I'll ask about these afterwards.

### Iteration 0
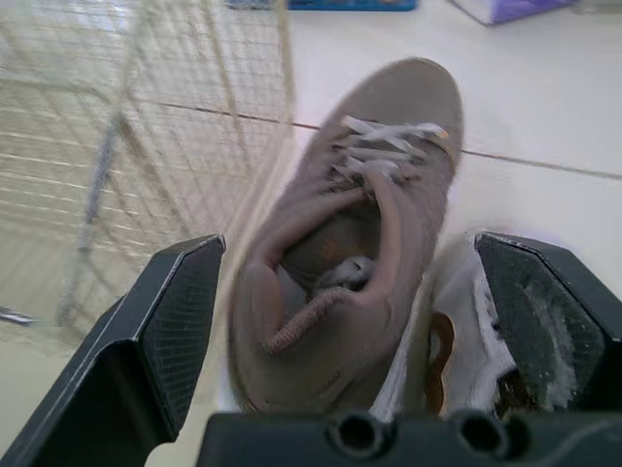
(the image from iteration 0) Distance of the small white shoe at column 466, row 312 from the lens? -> 148 mm
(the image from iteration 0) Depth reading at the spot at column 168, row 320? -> 68 mm

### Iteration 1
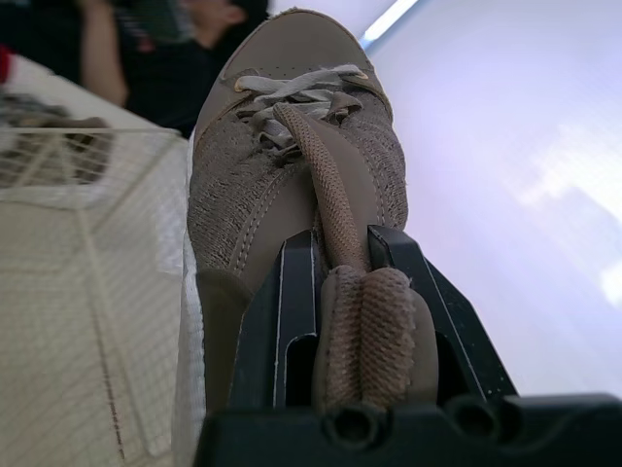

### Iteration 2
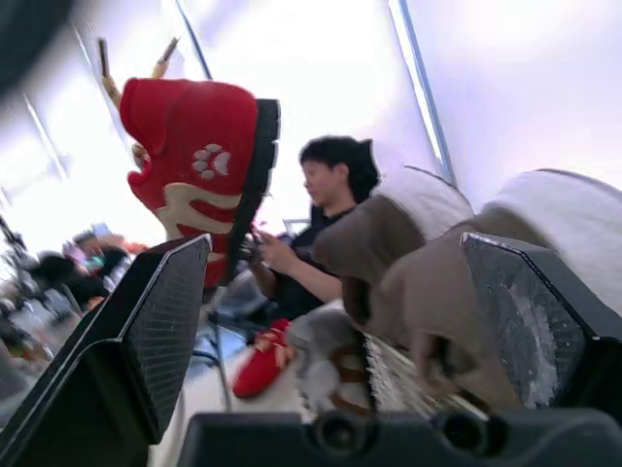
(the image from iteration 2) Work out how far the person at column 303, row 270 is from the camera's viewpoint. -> 1055 mm
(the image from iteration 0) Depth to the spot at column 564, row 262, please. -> 74 mm
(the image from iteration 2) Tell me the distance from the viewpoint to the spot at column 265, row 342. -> 660 mm
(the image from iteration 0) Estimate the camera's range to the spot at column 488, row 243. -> 97 mm
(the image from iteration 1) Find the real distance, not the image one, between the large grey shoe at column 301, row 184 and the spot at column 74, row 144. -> 412 mm
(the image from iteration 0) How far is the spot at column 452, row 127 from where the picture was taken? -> 207 mm
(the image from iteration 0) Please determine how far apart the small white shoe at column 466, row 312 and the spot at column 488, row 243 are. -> 60 mm
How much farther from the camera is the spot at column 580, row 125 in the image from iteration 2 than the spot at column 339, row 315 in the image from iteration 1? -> 835 mm
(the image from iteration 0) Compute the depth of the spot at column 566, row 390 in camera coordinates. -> 66 mm
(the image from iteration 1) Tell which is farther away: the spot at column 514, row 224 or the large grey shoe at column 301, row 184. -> the spot at column 514, row 224
